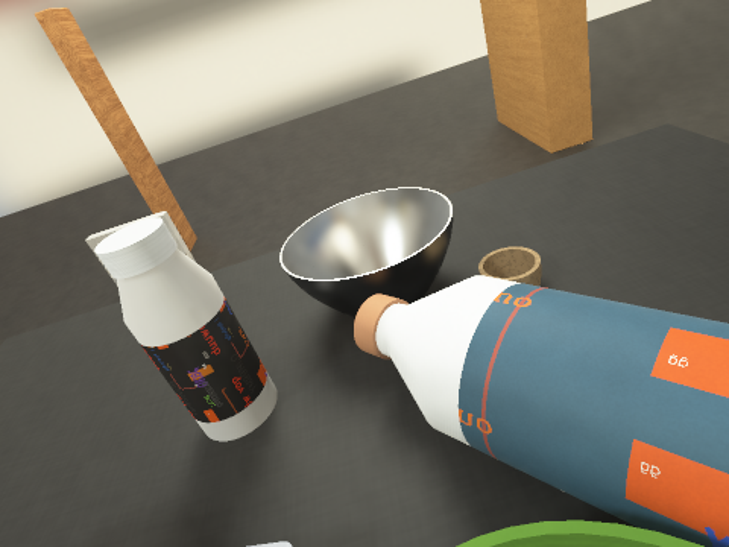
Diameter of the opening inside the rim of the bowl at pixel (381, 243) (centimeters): 10.9 centimeters
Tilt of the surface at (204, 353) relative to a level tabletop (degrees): 90°
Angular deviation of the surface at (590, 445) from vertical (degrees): 26°
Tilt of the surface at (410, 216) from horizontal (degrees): 65°
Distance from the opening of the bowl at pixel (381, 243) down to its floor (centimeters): 4.9 centimeters
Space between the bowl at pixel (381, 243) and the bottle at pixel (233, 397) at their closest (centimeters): 3.9 centimeters
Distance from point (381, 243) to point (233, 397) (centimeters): 15.7 centimeters
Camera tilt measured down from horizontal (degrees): 30°
